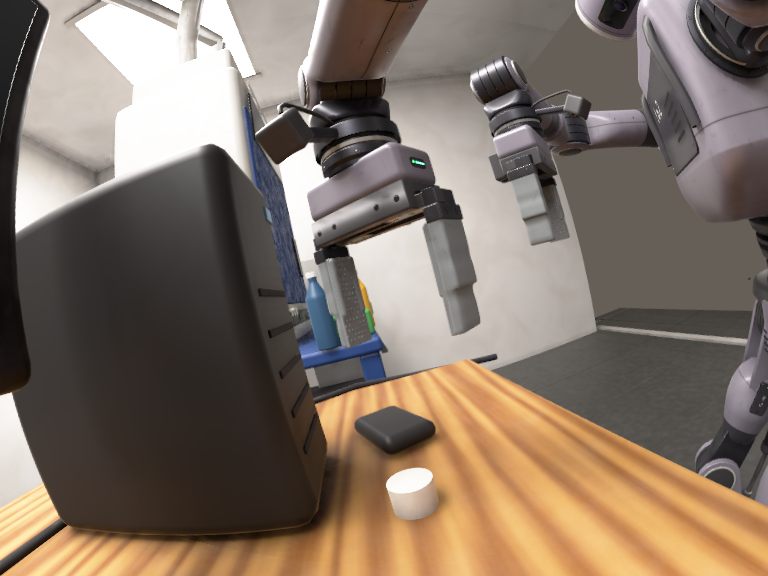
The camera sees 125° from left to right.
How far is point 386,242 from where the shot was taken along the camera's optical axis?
3139mm

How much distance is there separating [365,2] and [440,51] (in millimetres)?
3422

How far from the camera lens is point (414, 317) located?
3141 mm

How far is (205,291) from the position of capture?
0.271 m

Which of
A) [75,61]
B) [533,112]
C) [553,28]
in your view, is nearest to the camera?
[533,112]

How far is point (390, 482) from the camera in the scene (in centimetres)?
29.3

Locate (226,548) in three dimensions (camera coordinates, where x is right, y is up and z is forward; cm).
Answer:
(-15.4, -25.5, 25.4)

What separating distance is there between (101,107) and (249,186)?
121.91 inches

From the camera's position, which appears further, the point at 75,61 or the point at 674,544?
the point at 75,61

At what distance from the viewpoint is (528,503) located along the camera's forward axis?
0.246m

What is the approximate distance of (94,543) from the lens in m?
0.235

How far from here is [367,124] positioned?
0.231m

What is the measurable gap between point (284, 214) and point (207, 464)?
185.9 centimetres

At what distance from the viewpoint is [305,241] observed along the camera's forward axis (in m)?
3.077

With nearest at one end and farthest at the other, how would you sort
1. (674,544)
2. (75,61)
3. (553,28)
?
(674,544) < (75,61) < (553,28)

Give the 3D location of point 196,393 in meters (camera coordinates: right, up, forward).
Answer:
(-0.163, -0.092, 0.268)

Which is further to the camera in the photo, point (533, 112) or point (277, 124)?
point (533, 112)

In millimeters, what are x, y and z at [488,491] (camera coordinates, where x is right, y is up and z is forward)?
(98, -191, 284)

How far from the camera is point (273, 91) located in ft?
9.339

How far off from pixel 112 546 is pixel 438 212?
1.583 feet

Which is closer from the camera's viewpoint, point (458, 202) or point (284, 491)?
point (284, 491)

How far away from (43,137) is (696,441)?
4949mm

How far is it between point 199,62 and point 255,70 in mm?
1258
